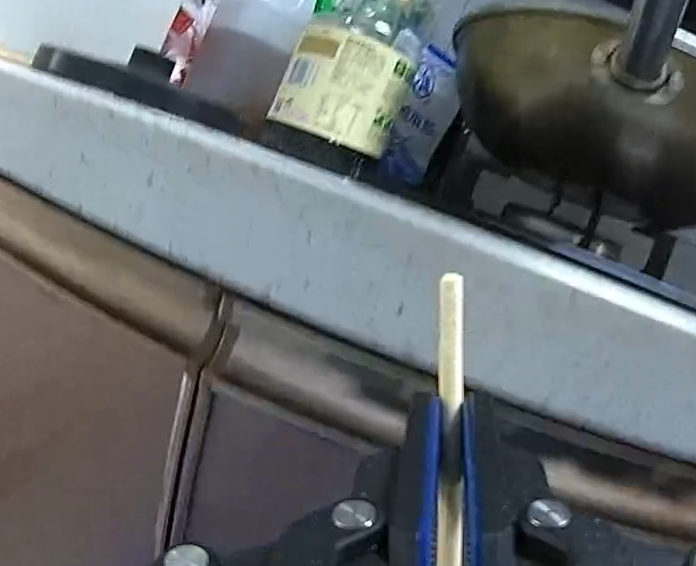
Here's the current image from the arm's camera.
(1) From where the camera stands, is point (40, 202) or the upright chopstick at (449, 341) closer?
Solution: the upright chopstick at (449, 341)
(2) Find the depth of point (38, 237). Use m.
Solution: approx. 0.206 metres
(3) Say which is more distant from the camera: point (528, 376) or point (675, 282).
Solution: point (675, 282)
(4) Could you check if point (344, 426) is closer to the camera than 0.1 metres? Return a boolean.
Solution: false
